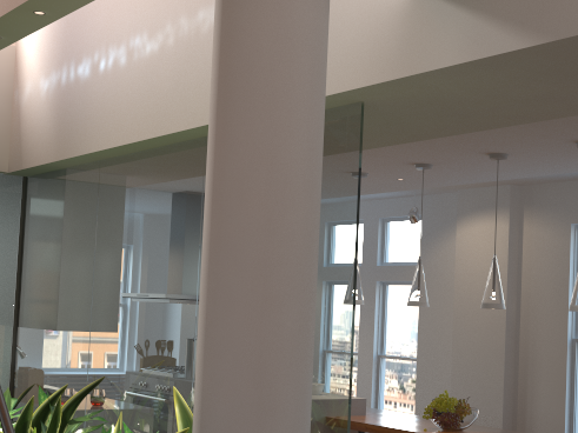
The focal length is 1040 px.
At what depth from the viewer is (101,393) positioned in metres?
5.66

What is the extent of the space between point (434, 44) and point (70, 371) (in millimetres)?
3472

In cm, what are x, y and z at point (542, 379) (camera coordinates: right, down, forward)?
(222, 143, 905)

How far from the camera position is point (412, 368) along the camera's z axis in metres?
10.6

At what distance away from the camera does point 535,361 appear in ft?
30.0

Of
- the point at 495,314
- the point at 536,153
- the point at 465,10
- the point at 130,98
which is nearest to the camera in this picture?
the point at 465,10

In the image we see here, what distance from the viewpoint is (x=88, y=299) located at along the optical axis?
5.91 metres

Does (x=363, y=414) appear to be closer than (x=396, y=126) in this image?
No

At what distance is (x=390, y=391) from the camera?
1087cm

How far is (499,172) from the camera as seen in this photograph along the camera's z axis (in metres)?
7.44

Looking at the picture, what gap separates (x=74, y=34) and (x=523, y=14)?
11.6 ft

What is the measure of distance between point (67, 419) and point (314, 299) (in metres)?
2.73

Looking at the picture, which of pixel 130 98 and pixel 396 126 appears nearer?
pixel 396 126

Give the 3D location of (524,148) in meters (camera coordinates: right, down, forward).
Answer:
(1.45, -0.42, 6.38)

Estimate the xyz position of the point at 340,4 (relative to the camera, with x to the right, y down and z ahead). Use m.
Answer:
(0.19, -0.78, 3.88)

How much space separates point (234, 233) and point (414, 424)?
4876 mm

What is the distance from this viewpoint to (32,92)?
21.4ft

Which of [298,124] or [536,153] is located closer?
[298,124]

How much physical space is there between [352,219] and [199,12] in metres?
1.42

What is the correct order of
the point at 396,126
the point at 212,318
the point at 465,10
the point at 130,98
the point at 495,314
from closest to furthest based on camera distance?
the point at 212,318
the point at 465,10
the point at 396,126
the point at 130,98
the point at 495,314

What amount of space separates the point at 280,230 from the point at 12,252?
443 cm

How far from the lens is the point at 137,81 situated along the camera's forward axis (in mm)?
5283

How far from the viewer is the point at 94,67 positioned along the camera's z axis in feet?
18.9
